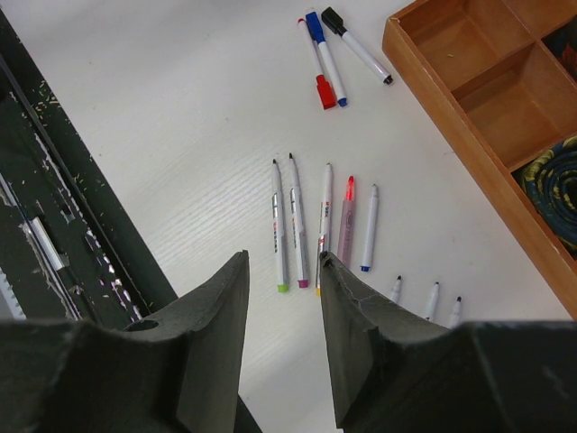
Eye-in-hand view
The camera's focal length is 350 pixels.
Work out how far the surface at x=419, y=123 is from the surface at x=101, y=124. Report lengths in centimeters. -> ~35.1 centimeters
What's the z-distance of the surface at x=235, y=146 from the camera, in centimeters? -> ~37.3 centimeters
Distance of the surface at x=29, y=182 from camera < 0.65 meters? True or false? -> true
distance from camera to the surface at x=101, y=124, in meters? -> ~0.404 meters
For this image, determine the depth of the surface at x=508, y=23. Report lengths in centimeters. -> ~30.6 centimeters
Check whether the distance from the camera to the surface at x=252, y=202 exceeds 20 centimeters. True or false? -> true
